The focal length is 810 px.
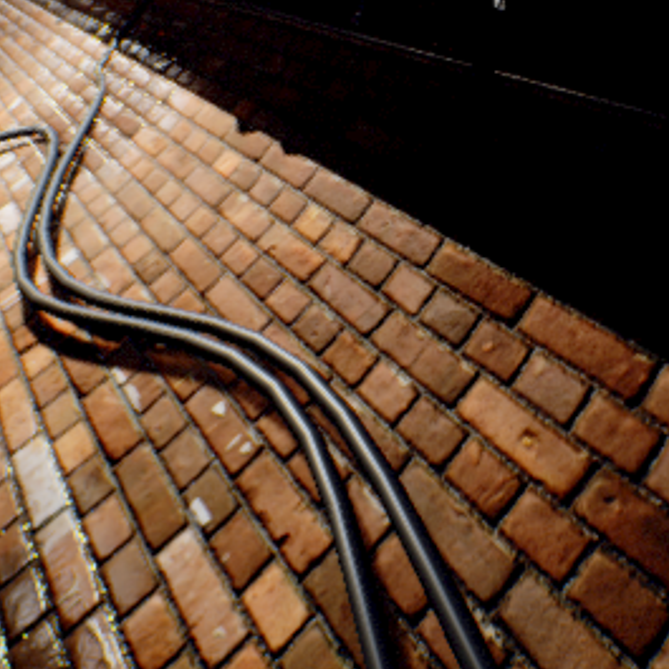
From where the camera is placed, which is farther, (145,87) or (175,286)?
(145,87)

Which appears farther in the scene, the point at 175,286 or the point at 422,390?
the point at 175,286

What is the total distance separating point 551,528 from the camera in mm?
1288

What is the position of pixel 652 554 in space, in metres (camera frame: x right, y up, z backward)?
(0.45, -0.30, -1.17)

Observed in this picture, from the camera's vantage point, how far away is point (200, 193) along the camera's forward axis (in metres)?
2.64

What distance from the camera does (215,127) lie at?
112 inches

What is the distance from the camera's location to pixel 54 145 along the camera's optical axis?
11.5ft

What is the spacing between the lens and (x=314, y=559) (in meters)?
1.54

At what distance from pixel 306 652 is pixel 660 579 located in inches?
22.7

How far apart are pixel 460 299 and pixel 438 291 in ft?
0.24

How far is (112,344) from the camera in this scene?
7.74 ft

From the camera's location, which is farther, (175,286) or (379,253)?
(175,286)

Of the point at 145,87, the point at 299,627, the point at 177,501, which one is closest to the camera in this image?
the point at 299,627

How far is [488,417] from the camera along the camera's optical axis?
1.47 meters

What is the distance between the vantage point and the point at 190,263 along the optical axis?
7.94ft

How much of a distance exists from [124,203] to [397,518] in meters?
1.88

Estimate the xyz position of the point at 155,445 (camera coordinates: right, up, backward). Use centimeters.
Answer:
(-37, -21, -198)

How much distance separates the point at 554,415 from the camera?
1385 millimetres

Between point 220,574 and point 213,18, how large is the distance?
2420mm

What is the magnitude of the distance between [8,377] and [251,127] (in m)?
0.98

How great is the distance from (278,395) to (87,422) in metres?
0.63

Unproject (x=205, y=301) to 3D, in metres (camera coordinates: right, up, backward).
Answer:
(-0.32, 0.11, -2.25)

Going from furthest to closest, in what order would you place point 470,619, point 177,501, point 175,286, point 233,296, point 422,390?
1. point 175,286
2. point 233,296
3. point 177,501
4. point 422,390
5. point 470,619
